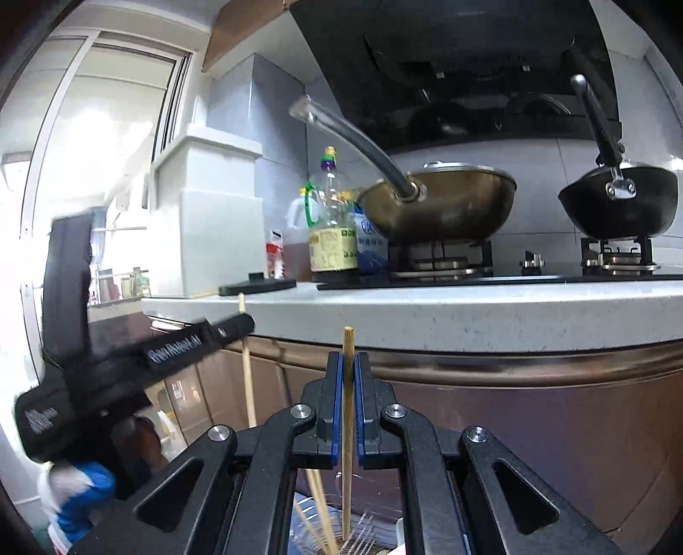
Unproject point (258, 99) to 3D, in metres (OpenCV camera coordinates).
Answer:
(-0.293, -0.630, 0.663)

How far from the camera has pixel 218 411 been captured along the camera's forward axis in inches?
17.20

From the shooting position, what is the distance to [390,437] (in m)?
0.072

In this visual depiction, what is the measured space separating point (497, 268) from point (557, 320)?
0.585 metres

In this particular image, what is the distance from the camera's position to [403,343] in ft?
0.744

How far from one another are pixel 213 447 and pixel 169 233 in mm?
531

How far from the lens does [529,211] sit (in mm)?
595

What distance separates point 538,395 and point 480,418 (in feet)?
0.197

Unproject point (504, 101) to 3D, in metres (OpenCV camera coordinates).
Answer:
(0.428, -0.516, 0.479)

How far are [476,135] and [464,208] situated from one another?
0.423m

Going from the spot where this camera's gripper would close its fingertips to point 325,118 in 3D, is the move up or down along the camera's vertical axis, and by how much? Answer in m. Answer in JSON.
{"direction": "up", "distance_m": 0.206}

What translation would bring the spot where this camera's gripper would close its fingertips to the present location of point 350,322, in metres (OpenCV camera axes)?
(0.001, -0.007, 0.121)

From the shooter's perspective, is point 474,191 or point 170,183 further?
point 170,183

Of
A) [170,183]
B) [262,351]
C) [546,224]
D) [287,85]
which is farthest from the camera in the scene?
[287,85]

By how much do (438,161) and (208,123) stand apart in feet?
2.714

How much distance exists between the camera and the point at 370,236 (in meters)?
0.615

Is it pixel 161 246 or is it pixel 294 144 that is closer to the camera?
pixel 161 246

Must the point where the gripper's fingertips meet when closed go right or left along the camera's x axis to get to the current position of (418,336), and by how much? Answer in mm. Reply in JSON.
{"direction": "right", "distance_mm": 60}

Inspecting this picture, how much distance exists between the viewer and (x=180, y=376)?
0.508 meters

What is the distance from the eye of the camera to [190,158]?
42.3 cm

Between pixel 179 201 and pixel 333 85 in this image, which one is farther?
pixel 333 85

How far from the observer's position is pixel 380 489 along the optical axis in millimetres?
259

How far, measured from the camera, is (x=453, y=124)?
0.599m

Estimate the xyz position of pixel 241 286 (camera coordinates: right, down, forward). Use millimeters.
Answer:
(-173, -8, 405)

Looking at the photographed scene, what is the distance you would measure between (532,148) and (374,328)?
75.7 centimetres

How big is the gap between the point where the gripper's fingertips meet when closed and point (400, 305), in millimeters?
108

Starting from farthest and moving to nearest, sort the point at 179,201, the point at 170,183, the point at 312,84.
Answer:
the point at 312,84
the point at 170,183
the point at 179,201
